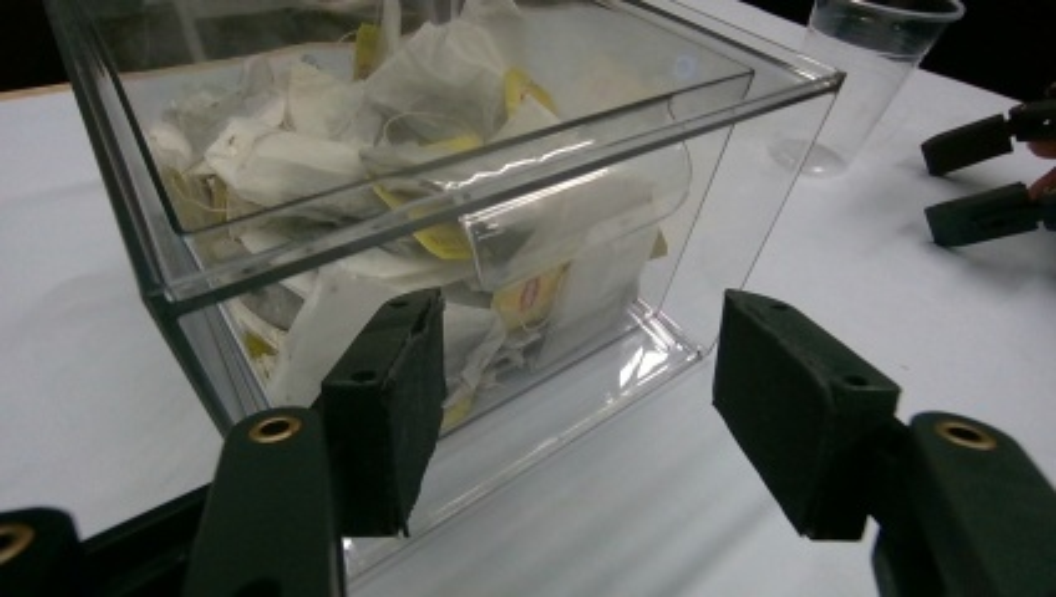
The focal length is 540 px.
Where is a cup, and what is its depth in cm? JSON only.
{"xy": [870, 36], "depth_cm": 26.6}
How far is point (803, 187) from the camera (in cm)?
31.3
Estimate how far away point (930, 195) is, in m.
0.319
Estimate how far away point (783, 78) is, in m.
0.138
